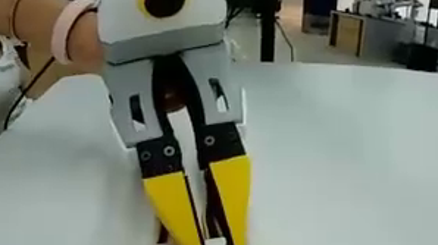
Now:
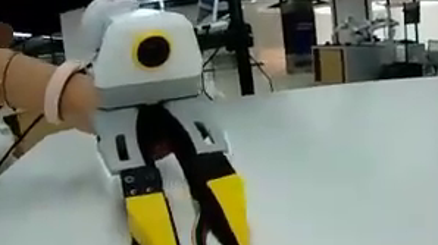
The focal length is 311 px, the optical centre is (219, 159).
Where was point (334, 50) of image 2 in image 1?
[353, 19]
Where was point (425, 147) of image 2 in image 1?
[435, 158]
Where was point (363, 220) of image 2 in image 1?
[370, 229]
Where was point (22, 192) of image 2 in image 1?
[37, 144]
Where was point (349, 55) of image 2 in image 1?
[367, 26]
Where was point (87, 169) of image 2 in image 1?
[104, 124]
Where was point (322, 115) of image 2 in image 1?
[341, 99]
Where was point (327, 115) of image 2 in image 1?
[345, 100]
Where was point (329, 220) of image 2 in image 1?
[341, 224]
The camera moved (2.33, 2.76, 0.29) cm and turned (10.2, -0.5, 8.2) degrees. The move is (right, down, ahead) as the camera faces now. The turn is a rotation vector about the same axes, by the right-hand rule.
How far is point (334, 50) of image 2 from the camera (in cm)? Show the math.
Match in image 1: (353, 19)
Lens distortion: too large to triangulate
Depth ≈ 450.6 cm
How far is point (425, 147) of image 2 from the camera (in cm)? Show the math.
Match in image 1: (435, 158)
Lens distortion: too large to triangulate
Depth ≈ 27.4 cm
